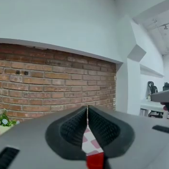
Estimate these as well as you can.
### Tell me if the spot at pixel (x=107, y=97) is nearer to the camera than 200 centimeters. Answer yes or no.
Yes.

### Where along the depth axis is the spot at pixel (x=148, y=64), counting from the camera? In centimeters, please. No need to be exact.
Maybe 136 centimeters.

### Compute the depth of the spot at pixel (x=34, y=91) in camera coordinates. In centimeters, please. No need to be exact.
Around 55 centimeters.

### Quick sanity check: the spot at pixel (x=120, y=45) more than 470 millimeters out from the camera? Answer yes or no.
Yes.

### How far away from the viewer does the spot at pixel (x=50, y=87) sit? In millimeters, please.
Estimated at 615 millimeters.

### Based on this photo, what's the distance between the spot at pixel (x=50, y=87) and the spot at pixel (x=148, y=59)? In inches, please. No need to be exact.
About 86 inches, straight-line.

